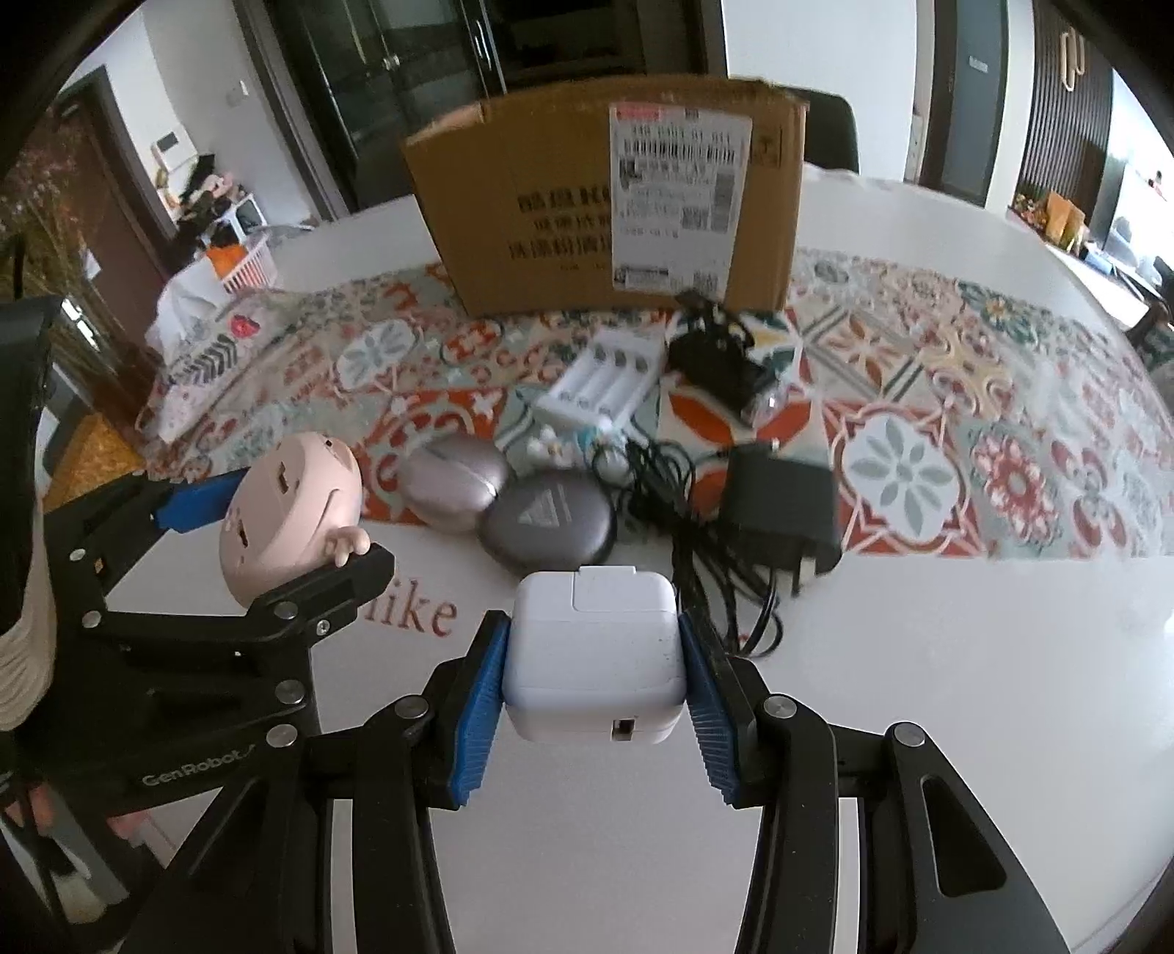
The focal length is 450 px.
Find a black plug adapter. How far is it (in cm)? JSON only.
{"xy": [782, 500], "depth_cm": 17.4}
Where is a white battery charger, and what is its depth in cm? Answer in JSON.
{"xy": [599, 382], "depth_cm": 25.2}
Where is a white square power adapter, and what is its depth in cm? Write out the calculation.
Pixel: (595, 654)
Opposite edges: (506, 654), (682, 654)
Size in pixels = 682 - 506 = 176 px
Physical size ≈ 4.1 cm
Distance from the camera = focal length · physical size / size in pixels = 450 · 4.1 / 176 = 10.5 cm
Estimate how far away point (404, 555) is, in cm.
22.2
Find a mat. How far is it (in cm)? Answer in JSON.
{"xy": [954, 412], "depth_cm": 21.5}
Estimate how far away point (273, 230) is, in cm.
125.8
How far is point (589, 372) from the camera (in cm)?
25.8
